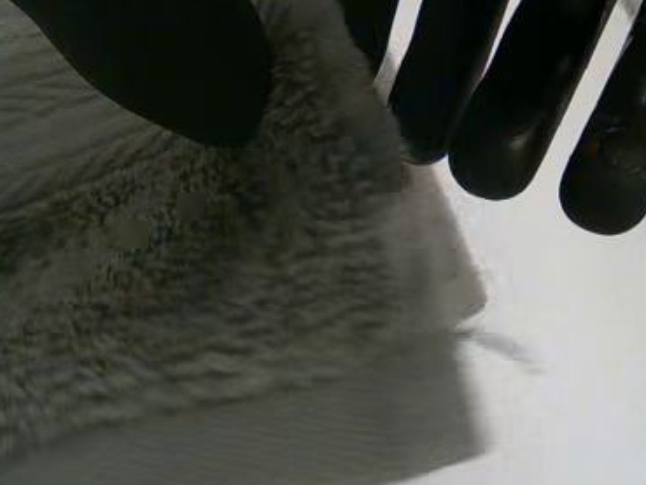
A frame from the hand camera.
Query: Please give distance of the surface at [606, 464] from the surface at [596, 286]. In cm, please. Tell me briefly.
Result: The 3D distance between the surface at [606, 464] and the surface at [596, 286] comes to 10.3 cm.
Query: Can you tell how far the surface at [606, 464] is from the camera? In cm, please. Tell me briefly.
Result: The distance from the camera to the surface at [606, 464] is 35.0 cm.
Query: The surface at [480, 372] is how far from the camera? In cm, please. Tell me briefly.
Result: The z-distance from the camera to the surface at [480, 372] is 31.0 cm.
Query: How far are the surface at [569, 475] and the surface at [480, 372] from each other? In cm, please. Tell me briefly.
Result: From the surface at [569, 475] to the surface at [480, 372] it is 7.5 cm.
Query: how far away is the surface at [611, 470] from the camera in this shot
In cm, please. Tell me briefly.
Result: The z-distance from the camera to the surface at [611, 470] is 35.1 cm.
